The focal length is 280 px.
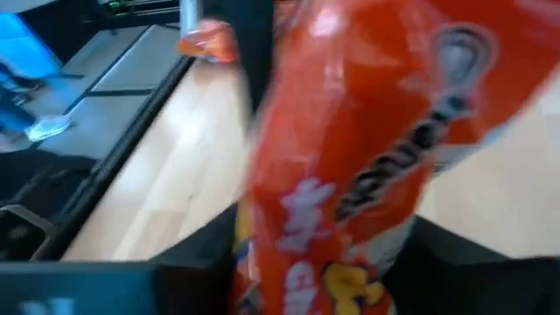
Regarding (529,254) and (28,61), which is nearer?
(529,254)

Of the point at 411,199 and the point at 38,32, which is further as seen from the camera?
the point at 38,32

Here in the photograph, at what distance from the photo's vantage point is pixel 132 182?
26.2 cm

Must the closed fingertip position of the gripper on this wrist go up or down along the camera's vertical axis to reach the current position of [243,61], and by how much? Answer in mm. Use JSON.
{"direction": "up", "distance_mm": 47}

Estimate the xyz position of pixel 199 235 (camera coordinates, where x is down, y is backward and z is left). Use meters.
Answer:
(0.019, -0.070, 0.019)

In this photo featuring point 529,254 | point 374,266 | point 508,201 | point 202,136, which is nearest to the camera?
point 374,266

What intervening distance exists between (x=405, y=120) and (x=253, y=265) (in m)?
0.04

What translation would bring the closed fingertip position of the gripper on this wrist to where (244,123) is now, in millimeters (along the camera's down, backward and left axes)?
(-53, -180, 46)

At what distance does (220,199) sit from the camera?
232 mm

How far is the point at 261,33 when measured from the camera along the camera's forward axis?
81 millimetres

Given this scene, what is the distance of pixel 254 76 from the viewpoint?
84 millimetres

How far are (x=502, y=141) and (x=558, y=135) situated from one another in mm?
39

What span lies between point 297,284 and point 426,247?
30mm

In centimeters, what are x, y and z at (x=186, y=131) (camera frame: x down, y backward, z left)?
(-2.7, -29.7, 9.6)

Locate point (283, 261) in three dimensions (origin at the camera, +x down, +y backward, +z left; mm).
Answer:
(23, -62, -1)

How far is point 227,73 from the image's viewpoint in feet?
1.18

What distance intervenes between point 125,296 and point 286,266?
34 millimetres

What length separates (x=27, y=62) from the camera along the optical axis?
6.461 ft

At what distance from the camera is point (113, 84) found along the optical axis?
5.733ft

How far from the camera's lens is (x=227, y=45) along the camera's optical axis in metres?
0.35

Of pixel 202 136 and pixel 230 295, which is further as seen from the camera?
pixel 202 136

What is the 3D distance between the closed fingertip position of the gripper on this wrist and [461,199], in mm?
146

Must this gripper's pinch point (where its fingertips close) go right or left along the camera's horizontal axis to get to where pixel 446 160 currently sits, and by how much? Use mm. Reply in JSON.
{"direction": "right", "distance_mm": 24}

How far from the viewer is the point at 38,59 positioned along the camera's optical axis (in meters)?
1.97

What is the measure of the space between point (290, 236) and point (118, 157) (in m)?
0.28

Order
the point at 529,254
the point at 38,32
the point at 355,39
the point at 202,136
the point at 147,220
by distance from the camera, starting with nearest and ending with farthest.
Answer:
the point at 355,39
the point at 529,254
the point at 147,220
the point at 202,136
the point at 38,32

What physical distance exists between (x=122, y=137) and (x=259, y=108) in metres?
0.27
